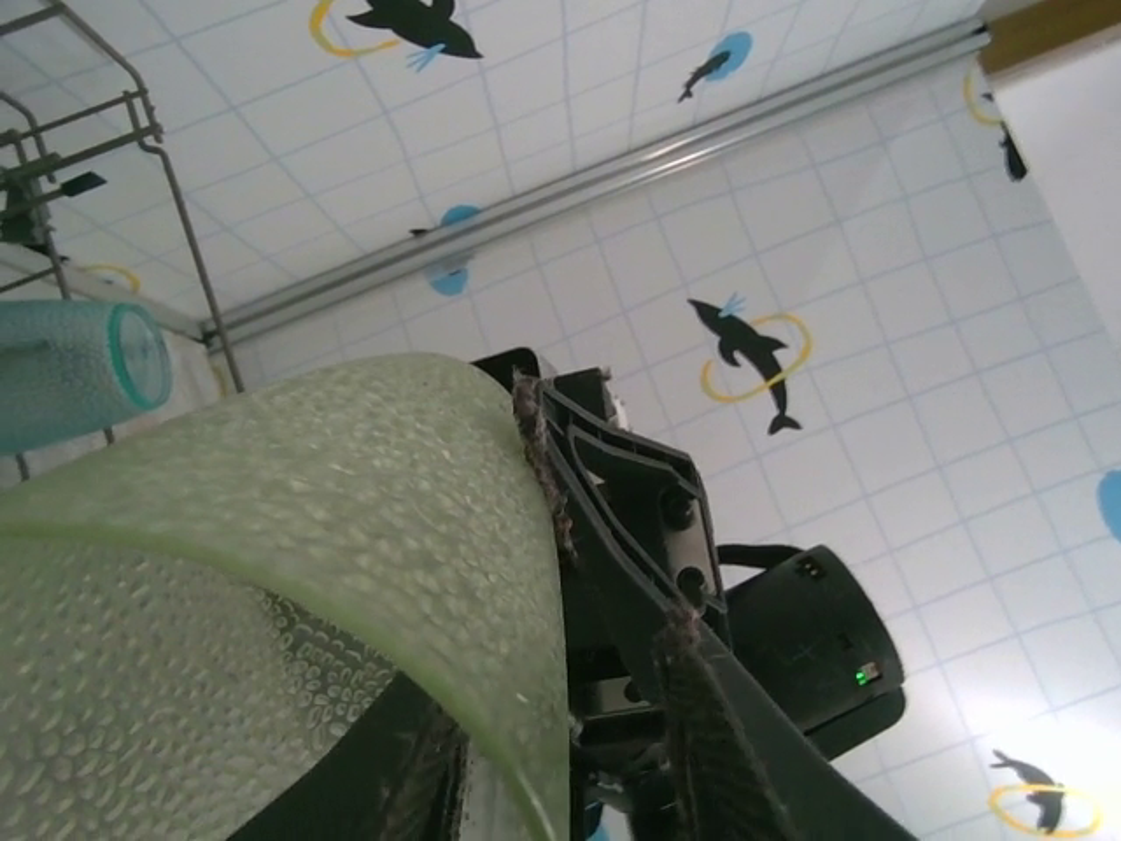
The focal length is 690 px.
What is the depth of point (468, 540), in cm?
9.6
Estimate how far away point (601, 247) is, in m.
0.797
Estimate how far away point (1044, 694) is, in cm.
73.2
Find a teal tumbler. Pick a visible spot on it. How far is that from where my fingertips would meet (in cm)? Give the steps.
Where the fingertips would meet: pixel (568, 660), depth ~ 9.6 cm
Teal tumbler: pixel (70, 367), depth ~ 30.5 cm
Ahead = object depth - fingertip depth = 30.5 - 9.6 = 20.9 cm
Right of the fingertips ~ -22.0 cm
Down from the fingertips ~ -5.8 cm
Straight-line distance = sqrt(ahead**2 + right**2 + down**2) = sqrt(20.9**2 + (-22.0)**2 + (-5.8)**2) = 30.9 cm
